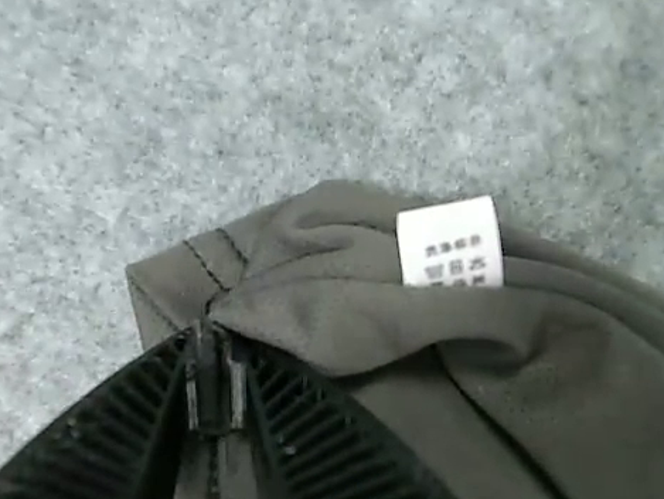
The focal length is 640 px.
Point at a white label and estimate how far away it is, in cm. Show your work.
Position in the image: (450, 243)
Opposite edges: (400, 253), (499, 240)
Apparent span = √((499 - 400)² + (253 - 240)²) = 100 px
Real span ≈ 1.8 cm
Distance from the camera = focal length × real span / apparent span = 640 × 1.8 / 100 = 11.5 cm
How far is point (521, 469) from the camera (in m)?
0.125
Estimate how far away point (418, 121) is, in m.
0.127
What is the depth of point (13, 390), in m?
0.131
